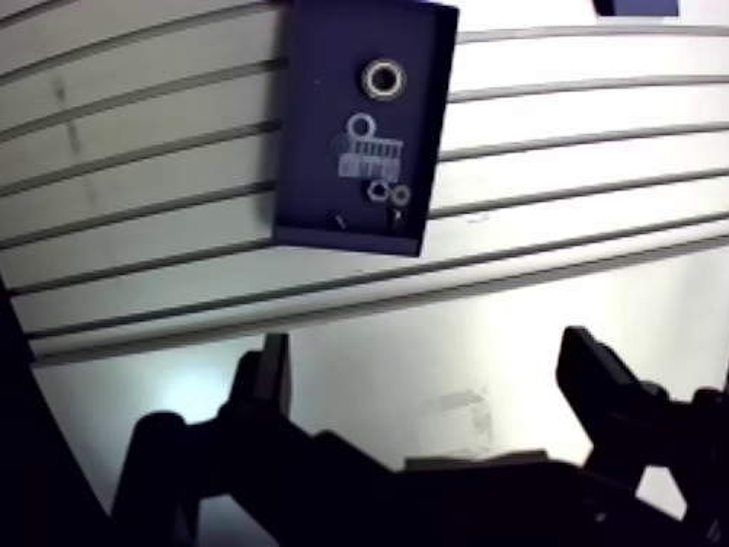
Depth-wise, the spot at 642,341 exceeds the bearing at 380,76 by 0.136 meters.
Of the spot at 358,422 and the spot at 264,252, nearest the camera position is the spot at 264,252.
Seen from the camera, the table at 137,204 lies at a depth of 0.454 meters.
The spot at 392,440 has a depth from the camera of 0.577 meters.
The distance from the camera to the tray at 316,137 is 0.444 meters.
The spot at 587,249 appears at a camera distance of 0.522 meters.
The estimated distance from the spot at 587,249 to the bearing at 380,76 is 0.263 meters.
